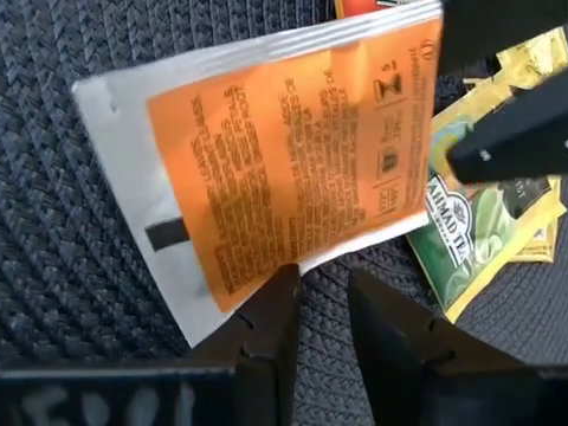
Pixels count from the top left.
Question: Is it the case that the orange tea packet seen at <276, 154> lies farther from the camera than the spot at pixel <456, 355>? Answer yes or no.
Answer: yes

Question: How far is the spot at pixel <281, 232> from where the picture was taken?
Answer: The spot at pixel <281, 232> sits about 0.100 m away.

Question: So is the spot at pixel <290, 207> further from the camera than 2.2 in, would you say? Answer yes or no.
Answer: yes

